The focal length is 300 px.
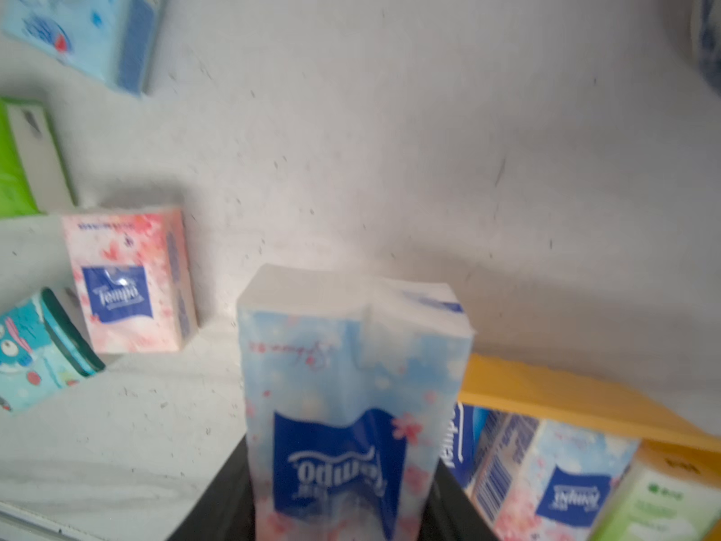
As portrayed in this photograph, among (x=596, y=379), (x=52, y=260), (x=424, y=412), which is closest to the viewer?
(x=424, y=412)

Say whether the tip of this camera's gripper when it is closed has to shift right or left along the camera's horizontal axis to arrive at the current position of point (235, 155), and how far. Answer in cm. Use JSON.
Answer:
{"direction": "left", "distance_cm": 6.2}

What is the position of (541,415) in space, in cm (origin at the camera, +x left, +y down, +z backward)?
(-8.1, 6.1, -14.6)

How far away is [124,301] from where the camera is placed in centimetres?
15.0

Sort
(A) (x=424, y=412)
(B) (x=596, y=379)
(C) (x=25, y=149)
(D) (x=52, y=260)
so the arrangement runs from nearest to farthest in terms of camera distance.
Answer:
(A) (x=424, y=412)
(C) (x=25, y=149)
(D) (x=52, y=260)
(B) (x=596, y=379)

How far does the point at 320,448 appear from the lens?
2.70 inches

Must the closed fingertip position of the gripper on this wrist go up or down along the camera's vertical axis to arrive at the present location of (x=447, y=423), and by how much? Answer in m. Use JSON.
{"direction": "up", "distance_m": 0.019}

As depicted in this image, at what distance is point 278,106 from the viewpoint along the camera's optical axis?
0.517ft

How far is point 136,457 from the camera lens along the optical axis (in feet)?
0.682

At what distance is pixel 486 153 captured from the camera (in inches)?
6.85

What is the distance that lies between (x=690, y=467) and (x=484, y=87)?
21.1 cm

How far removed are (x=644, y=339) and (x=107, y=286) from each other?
0.323 metres

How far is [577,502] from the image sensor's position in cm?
16.3

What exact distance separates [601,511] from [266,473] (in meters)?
0.188

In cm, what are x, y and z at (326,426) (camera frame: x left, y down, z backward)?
(0.8, 3.3, -6.7)

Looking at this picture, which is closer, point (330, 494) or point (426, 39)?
point (330, 494)

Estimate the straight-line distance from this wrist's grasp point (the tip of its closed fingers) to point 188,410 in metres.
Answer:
0.159

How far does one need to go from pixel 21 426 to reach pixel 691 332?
457 millimetres

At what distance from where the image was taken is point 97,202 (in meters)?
0.162

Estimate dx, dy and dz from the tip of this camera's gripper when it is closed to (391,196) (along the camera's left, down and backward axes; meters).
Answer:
(-0.025, -0.090, -0.080)

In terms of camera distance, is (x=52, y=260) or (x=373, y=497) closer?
(x=373, y=497)

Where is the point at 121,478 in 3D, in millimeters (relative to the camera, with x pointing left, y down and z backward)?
(180, 146, -211)

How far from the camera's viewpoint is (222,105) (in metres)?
0.155

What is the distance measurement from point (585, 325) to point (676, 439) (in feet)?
0.218

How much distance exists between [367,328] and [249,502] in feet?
0.166

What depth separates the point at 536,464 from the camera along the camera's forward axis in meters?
0.159

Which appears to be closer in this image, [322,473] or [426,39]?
[322,473]
